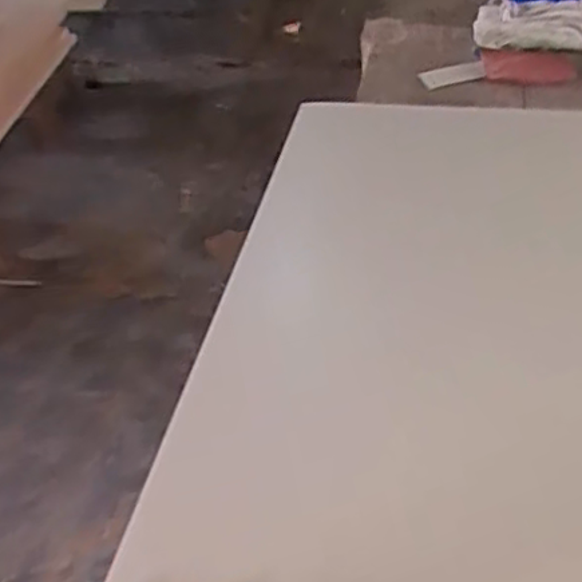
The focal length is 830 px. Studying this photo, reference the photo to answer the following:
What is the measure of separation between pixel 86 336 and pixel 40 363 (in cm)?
11.7

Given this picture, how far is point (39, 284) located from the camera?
2.060 meters

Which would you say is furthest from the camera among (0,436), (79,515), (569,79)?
(0,436)

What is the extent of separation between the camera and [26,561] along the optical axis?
4.819ft

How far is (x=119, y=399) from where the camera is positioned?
5.921ft

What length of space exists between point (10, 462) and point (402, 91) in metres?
1.075

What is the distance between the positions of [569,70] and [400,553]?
0.661 m

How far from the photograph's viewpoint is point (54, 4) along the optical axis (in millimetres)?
2331

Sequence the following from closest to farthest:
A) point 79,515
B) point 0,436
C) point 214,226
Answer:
1. point 79,515
2. point 0,436
3. point 214,226

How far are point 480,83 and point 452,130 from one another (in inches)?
3.73

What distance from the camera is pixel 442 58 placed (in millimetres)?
1055

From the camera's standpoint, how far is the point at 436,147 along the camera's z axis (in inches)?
37.29

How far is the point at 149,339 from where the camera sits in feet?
6.330

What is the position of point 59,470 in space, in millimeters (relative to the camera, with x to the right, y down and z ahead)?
(-429, 329, 1601)

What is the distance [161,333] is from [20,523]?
54.7cm

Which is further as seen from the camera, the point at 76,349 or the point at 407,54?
the point at 76,349

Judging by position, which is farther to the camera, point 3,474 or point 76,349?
point 76,349

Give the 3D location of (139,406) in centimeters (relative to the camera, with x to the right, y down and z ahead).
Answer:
(-31.6, 23.8, 178.8)

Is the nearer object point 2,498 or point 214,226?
point 2,498

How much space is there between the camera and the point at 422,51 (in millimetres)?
1067

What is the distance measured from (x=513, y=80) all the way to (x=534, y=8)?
14.7 cm

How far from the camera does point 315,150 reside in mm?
910

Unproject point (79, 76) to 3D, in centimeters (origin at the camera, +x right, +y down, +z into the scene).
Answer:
(-72.3, -73.2, 280.4)
